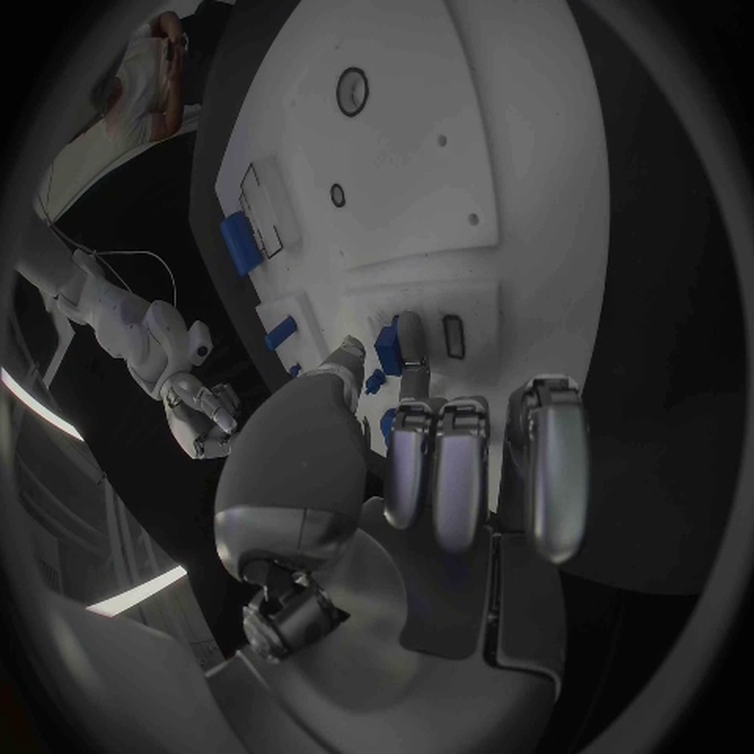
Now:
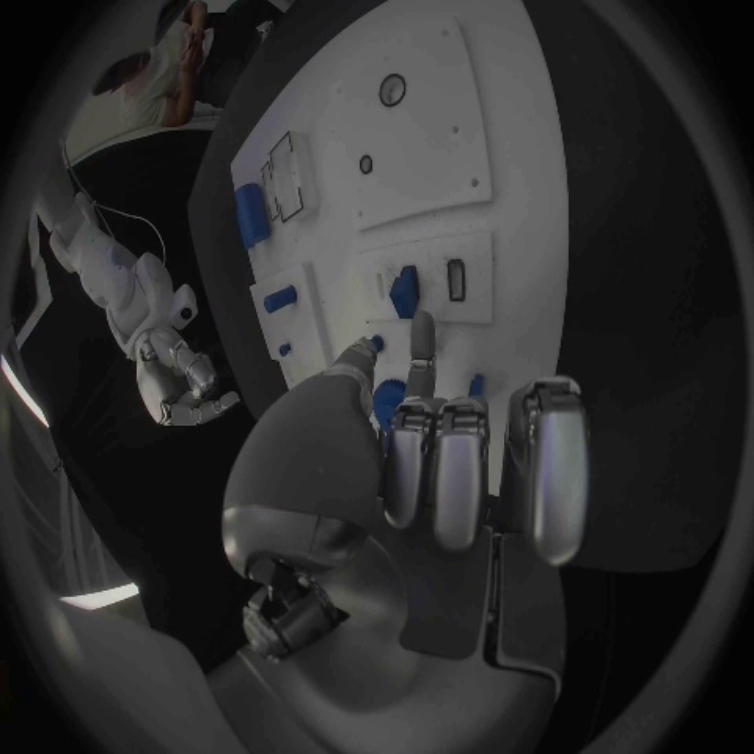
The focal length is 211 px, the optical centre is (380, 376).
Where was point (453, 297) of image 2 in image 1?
[451, 353]
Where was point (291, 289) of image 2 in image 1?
[290, 320]
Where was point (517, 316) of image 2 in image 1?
[526, 376]
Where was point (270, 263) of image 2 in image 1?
[270, 286]
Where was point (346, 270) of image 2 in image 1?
[339, 305]
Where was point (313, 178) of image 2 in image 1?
[289, 206]
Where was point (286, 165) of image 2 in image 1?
[258, 199]
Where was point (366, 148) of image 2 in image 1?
[335, 175]
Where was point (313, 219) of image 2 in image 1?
[298, 249]
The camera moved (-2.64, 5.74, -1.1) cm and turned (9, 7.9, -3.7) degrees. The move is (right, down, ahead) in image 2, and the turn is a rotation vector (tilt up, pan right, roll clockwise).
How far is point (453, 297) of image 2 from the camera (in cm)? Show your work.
Match in image 1: (451, 353)
Lens distortion: too large to triangulate
Estimated depth ≈ 14.4 cm
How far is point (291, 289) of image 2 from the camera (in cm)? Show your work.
Match in image 1: (290, 320)
Lens distortion: too large to triangulate
Estimated depth ≈ 22.4 cm
